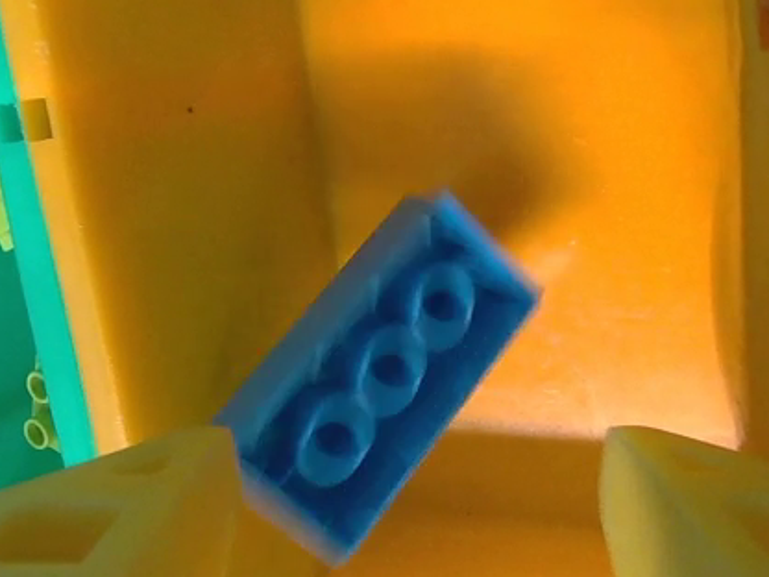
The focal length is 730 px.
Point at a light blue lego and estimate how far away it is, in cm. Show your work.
Pixel: (370, 378)
Opposite edges: (265, 509), (488, 235)
Apparent span = √((488 - 265)² + (509 - 235)²) = 353 px
Physical span ≈ 6.3 cm
Depth = focal length × physical span / apparent span = 730 × 6.3 / 353 = 13.0 cm
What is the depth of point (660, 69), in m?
0.151
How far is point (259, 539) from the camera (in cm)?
15.6
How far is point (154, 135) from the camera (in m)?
0.136
